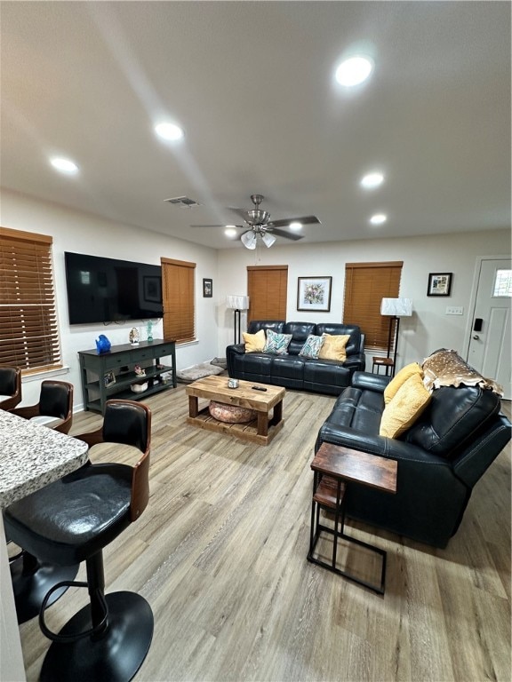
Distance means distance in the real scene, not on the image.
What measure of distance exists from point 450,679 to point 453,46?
2.60 m

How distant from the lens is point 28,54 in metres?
1.23

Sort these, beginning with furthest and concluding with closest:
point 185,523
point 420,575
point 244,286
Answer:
point 244,286, point 185,523, point 420,575

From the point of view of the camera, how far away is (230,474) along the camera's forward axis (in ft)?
7.68

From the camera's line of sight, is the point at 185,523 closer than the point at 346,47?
No

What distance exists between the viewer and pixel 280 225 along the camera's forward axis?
115 inches

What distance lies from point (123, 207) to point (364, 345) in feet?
14.3

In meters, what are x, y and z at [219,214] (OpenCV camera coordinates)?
(-0.46, -1.59, 3.45)

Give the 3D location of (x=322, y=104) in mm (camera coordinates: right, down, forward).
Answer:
(359, -1284, 1485)

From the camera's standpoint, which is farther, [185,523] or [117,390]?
[117,390]

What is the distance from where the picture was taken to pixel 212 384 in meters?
3.26

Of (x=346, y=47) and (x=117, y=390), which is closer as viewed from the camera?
(x=346, y=47)

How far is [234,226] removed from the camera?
124 inches

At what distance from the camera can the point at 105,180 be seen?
2.51 m

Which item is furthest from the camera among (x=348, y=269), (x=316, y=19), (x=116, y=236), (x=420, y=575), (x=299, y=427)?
(x=348, y=269)

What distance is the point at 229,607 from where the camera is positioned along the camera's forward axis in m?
1.35

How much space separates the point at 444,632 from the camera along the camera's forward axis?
49.5 inches

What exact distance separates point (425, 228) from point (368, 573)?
14.1 ft

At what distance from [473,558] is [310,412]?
85.0 inches

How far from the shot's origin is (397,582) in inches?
58.2

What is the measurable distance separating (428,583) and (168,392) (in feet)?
12.2

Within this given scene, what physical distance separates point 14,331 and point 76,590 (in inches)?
102

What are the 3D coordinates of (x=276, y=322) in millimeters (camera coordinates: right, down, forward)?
(414, -361, 5430)
